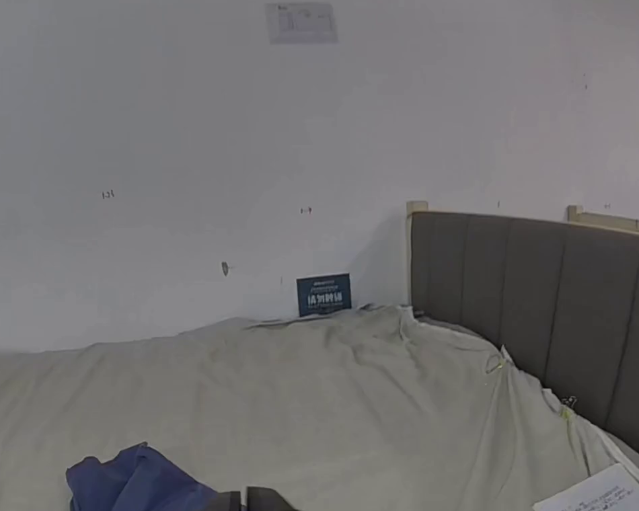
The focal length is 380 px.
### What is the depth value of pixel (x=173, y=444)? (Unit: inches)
20.0 in

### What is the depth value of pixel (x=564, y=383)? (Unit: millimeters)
541 mm

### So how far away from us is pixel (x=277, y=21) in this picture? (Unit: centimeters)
113.0 cm

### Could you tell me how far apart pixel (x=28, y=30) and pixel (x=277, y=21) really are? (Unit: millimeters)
850 mm

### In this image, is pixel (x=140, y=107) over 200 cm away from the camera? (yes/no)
no

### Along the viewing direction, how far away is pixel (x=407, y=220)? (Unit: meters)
1.216 m

